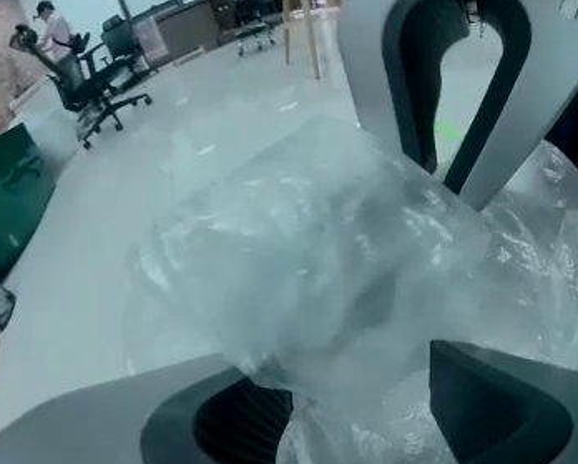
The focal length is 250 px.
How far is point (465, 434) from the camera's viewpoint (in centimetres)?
4.2

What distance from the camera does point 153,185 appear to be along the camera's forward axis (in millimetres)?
969

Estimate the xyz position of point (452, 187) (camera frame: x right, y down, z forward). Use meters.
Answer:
(0.072, -0.021, 0.095)

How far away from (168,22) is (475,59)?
146.53 inches

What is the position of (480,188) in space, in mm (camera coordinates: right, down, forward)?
(83, -19, 88)

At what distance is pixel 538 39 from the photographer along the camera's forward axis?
1.85 inches

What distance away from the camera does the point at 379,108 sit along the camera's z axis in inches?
4.08

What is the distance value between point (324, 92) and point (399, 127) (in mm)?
1114

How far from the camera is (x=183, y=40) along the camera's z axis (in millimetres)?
3023

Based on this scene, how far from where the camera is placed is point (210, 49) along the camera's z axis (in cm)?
324.1

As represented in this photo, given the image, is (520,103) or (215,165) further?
(215,165)

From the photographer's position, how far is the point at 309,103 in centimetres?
100.1

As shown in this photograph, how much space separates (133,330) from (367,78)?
2.265ft

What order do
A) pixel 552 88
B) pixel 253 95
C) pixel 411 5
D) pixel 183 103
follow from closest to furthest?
pixel 552 88
pixel 411 5
pixel 253 95
pixel 183 103

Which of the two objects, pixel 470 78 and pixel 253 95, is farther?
pixel 253 95

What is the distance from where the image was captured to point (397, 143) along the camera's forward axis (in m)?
0.104

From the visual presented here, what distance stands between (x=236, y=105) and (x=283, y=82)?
0.295 meters

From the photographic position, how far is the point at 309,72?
50.88 inches

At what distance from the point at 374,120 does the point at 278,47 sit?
250.2 cm

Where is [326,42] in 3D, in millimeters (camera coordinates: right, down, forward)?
(223, -1528, 1726)

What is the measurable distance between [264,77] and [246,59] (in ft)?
2.698

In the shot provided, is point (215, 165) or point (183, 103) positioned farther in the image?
point (183, 103)

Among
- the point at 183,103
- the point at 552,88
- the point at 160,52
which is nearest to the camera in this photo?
the point at 552,88
